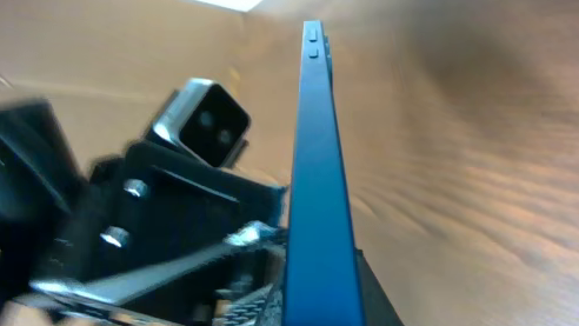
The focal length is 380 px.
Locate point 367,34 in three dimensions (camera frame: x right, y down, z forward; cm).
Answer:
(8.9, -14.5, 42.3)

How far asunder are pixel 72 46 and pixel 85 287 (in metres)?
0.710

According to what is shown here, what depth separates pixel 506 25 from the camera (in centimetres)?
26.9

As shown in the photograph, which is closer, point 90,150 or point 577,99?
point 577,99

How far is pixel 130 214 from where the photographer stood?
0.508ft

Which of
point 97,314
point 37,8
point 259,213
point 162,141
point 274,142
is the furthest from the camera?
point 37,8

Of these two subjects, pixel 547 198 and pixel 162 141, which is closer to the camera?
pixel 162 141

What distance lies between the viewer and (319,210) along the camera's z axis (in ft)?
0.275

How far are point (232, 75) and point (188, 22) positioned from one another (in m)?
0.137

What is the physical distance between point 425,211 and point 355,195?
10.5 cm

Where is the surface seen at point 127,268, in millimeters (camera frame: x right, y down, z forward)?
(-59, 39, 145)

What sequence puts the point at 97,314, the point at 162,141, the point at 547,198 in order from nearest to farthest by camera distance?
the point at 97,314
the point at 162,141
the point at 547,198

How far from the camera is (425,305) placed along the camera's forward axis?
0.329 metres

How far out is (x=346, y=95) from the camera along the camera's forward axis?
45.5 cm

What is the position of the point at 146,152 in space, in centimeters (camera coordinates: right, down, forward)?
(-6.1, -0.5, 16.8)

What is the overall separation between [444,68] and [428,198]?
11.4cm

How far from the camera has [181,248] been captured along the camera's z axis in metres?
0.147

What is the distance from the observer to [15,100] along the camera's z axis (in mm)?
694

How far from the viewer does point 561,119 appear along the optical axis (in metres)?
0.233

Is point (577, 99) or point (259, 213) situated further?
point (577, 99)

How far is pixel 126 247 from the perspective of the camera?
14.8 cm

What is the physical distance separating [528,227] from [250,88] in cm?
60.1
